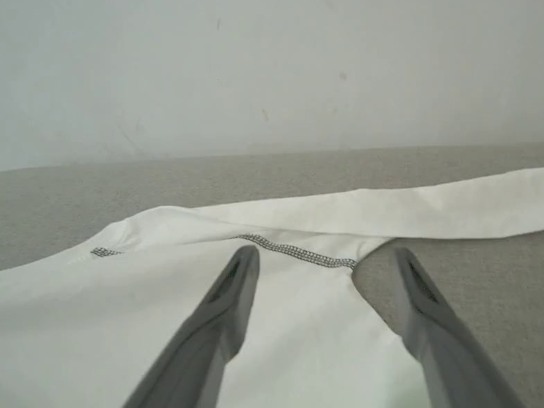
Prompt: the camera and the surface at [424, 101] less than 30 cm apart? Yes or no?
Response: no

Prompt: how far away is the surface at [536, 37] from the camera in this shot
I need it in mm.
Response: Depth: 352 mm.

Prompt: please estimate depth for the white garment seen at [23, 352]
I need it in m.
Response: Roughly 0.253 m.

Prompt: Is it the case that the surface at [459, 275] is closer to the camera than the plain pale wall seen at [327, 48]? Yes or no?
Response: yes

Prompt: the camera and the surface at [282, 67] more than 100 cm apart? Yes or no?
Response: no

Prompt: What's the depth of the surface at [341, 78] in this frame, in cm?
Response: Roughly 45.8 cm.

